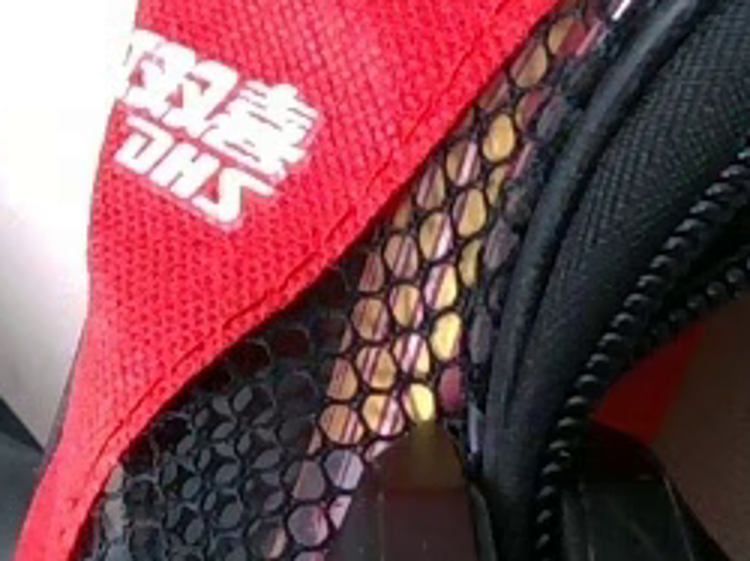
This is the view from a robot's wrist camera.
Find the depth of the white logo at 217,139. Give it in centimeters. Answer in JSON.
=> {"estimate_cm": 12.0}
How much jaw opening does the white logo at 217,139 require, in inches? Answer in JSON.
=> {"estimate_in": 0.6}
